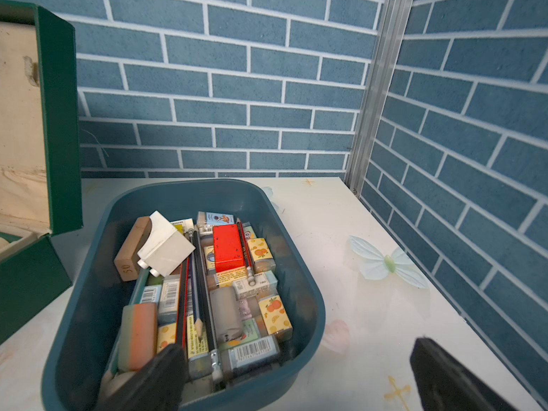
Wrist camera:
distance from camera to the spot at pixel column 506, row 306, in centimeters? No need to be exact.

Roughly 25 cm.

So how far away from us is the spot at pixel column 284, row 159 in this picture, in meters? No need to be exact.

0.51 m or so.

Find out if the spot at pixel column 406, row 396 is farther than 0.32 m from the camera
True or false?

false

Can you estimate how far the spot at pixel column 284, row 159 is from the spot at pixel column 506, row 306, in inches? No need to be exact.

About 16 in apart.

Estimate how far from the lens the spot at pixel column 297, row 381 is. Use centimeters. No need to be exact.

Close to 19 cm.

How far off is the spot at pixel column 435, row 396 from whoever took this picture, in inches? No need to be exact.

That's 3 in.

